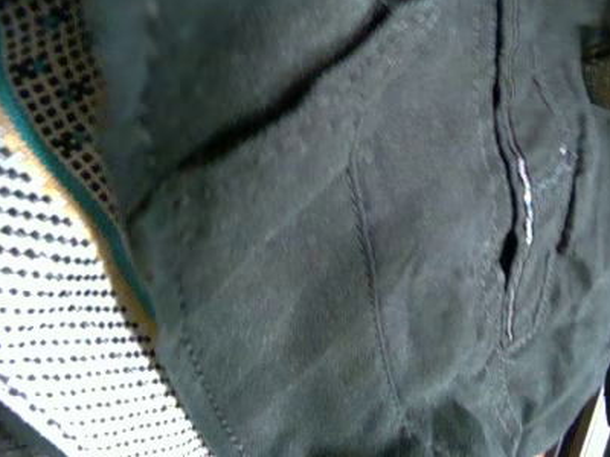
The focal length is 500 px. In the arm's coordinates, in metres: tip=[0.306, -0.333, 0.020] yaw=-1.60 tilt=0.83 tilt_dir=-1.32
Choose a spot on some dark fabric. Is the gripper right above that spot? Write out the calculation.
Dark fabric: at (403, 218)
Spot straight below the gripper: (279, 305)
Error right in the image ≈ 0.045 m
Error up in the image ≈ 0.010 m
Image right, in the arm's axes = (cos(yaw), sin(yaw)) = (cos(-1.60), sin(-1.60)) = (-0.029, -1.000)
Image up, in the arm's axes = (-sin(yaw), cos(yaw)) = (1.000, -0.029)
Move = error right * image right + error up * image up = 0.045 * (-0.029, -1.000) + 0.010 * (1.000, -0.029) = (0.009, -0.045) m
Goal = tip + move = (0.306, -0.333) + (0.009, -0.045) = (0.315, -0.378) m
Distance to move = sqrt(0.009^2 + (-0.045)^2) = 0.046 m
Lined up (within 0.02 m)? 0.046 >= 0.02, so no
